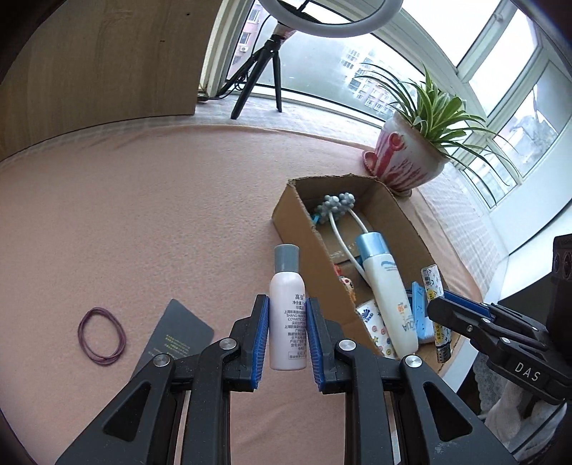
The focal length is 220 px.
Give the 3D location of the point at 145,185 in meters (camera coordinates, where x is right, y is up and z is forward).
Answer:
(-0.176, 0.072, 0.228)

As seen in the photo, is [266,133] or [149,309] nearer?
[149,309]

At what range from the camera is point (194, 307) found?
18.4 cm

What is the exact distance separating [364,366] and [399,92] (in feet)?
1.430

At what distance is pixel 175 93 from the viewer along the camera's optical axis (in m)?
0.293

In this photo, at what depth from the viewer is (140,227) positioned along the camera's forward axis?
201 millimetres

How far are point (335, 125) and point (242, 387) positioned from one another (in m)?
0.613

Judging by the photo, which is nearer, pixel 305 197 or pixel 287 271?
pixel 287 271

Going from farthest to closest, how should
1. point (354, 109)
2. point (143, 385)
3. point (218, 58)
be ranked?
point (354, 109), point (218, 58), point (143, 385)

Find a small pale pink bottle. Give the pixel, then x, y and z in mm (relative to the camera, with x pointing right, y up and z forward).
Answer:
(287, 322), at (1, -38, 102)

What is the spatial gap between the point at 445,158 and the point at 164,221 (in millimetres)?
472

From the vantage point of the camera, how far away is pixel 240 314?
19.7 cm

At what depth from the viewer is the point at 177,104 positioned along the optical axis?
1.018 ft

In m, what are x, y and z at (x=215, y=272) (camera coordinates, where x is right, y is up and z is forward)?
(-0.070, -0.029, 0.209)

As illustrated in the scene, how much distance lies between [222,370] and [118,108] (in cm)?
43.8

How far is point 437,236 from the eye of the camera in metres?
0.421

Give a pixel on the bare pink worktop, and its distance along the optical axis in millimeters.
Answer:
[142,222], 204 millimeters

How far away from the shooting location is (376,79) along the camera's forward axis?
0.971ft

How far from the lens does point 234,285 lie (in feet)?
0.688
